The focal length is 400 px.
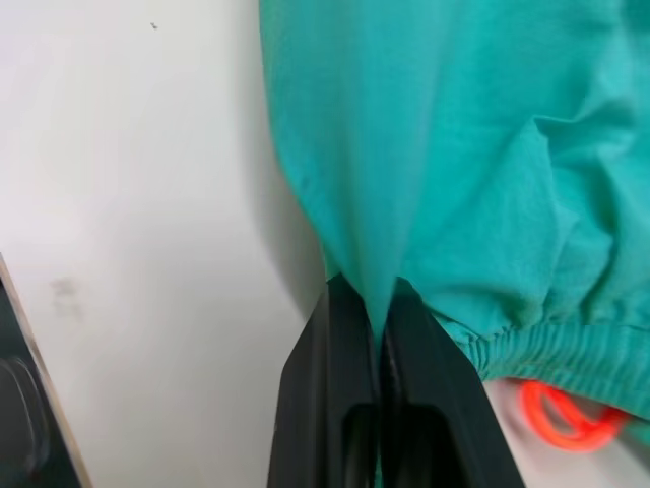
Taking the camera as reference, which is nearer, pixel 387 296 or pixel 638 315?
pixel 387 296

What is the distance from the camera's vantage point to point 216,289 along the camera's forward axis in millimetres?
104

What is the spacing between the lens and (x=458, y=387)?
0.06 metres

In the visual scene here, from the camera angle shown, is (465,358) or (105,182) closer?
(465,358)

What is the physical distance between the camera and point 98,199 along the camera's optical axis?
101 mm

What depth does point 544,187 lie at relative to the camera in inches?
3.93

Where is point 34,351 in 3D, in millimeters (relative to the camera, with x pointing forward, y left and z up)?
(95, 69, -26)

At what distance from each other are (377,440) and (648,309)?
9.1 cm

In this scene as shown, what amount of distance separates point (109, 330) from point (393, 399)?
73 millimetres

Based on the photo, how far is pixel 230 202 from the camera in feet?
0.35

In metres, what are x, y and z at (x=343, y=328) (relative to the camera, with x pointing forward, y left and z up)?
(0.067, -0.004, -0.014)

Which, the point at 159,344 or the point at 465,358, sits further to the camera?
the point at 159,344

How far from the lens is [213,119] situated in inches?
4.21

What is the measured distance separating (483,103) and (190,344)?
0.319 feet

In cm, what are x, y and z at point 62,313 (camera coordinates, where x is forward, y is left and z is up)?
(9.6, 6.3, -1.7)

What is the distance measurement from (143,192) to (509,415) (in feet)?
0.39

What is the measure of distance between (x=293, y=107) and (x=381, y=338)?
2.05 inches

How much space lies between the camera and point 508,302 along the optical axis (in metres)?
0.10

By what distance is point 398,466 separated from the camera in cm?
6.4

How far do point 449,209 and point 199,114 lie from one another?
0.228ft

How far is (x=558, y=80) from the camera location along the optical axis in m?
0.11
